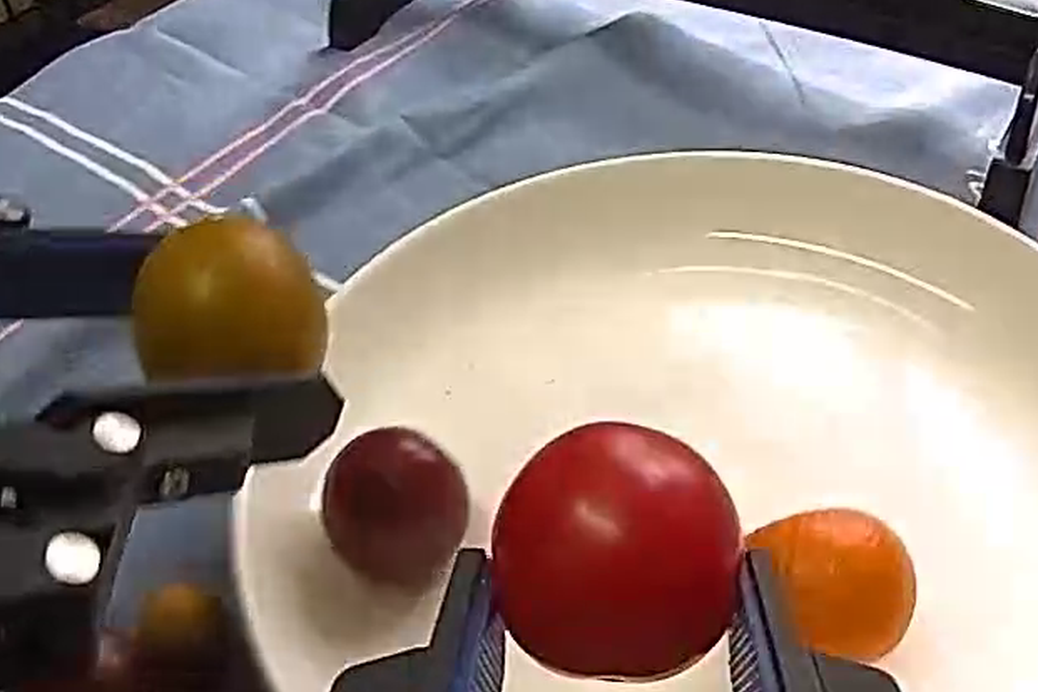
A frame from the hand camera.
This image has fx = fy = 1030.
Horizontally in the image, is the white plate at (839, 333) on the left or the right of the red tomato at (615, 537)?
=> Right
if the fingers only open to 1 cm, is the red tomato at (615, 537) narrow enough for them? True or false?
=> False
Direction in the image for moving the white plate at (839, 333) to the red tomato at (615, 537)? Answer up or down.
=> Down
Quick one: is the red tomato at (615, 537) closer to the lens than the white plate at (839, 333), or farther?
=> Closer
